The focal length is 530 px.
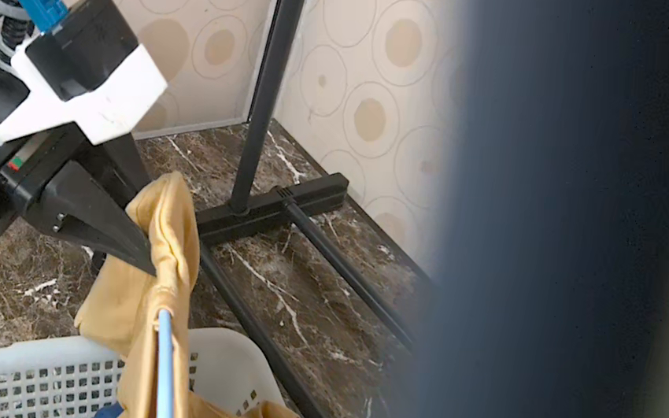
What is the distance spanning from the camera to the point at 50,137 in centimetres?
23.3

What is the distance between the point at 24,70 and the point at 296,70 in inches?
29.69

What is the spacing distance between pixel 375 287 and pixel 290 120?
0.357 m

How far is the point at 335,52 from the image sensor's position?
0.851m

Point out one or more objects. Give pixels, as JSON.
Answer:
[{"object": "blue wire hanger", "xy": [163, 390]}]

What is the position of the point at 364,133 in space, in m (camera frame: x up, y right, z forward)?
(0.104, 0.035, 0.839)

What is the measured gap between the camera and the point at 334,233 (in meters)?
0.764

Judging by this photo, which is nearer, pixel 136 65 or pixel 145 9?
pixel 136 65

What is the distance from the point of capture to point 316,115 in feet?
2.968

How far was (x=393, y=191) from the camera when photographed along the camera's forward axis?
2.685ft

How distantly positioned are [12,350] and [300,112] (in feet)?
2.161

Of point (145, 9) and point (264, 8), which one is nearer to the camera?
point (145, 9)

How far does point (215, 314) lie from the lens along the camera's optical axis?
1.911ft

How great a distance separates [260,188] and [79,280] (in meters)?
0.314

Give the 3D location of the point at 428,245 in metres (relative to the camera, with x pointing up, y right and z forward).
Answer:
(-0.046, 0.114, 0.791)

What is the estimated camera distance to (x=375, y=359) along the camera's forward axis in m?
0.625

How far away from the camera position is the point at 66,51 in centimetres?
17.5

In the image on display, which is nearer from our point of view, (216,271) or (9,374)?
(9,374)
